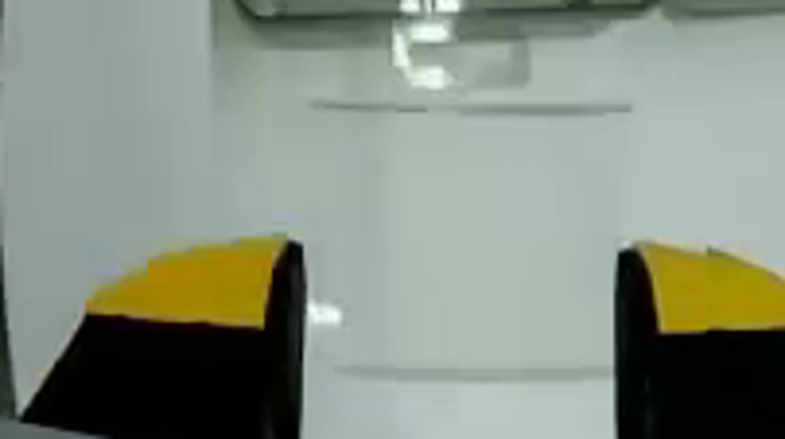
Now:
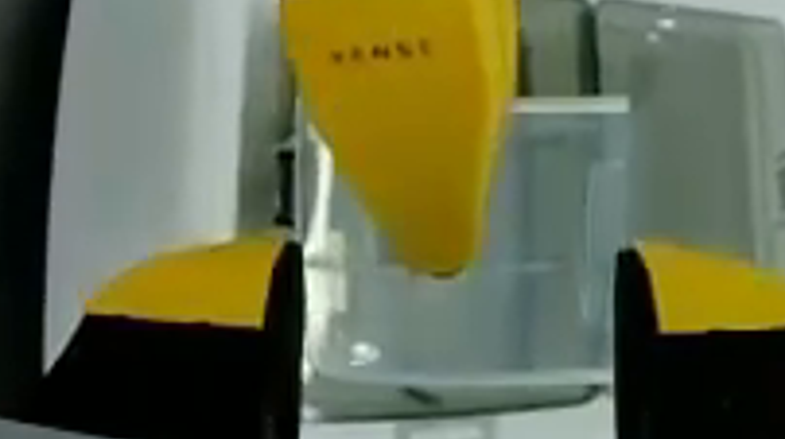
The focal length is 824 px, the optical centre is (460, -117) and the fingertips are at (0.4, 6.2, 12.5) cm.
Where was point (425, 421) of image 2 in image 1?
[453, 40]
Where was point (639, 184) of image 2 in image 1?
out of view
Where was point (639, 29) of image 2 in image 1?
out of view
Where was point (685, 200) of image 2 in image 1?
out of view
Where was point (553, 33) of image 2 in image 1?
out of view
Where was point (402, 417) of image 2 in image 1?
[425, 39]
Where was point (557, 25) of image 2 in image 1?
out of view
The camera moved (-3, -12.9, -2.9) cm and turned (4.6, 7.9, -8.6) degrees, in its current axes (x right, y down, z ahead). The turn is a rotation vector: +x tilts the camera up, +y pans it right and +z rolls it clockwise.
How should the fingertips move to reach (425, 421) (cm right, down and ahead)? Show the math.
Match in image 1: (453, 40)
Lens distortion: too large to triangulate
Depth ≈ 23.1 cm
Right of the camera ≈ -1.2 cm
Down from the camera ≈ 17.8 cm
Offset = (right, down, depth) - fingertips = (-1.2, 17.8, 23.1) - (0.4, 6.2, 12.5) = (-1.6, 11.6, 10.6) cm
Between the fingers? no
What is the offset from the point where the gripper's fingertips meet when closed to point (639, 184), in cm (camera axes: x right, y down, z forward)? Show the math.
Match in image 1: out of view, so can't triangulate
Depth ≈ 31.8 cm
Right of the camera ≈ 7.4 cm
Down from the camera ≈ 12.4 cm
Offset = (right, down, depth) - fingertips = (7.4, 12.4, 31.8) - (0.4, 6.2, 12.5) = (7.0, 6.2, 19.3) cm
Between the fingers? no
